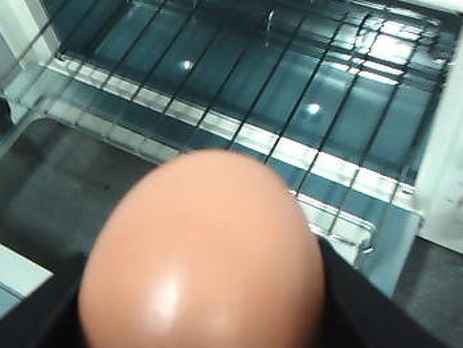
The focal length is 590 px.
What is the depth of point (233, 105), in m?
0.42
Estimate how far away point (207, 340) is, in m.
0.09
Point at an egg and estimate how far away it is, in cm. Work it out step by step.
Pixel: (203, 295)
Opposite edges: (80, 295), (323, 295)
Size in pixels = 323 - 80 = 243 px
True size: about 3.9 cm
Distance = focal length * true size / size in pixels = 590 * 3.9 / 243 = 9.5 cm
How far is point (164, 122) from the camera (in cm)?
40.3
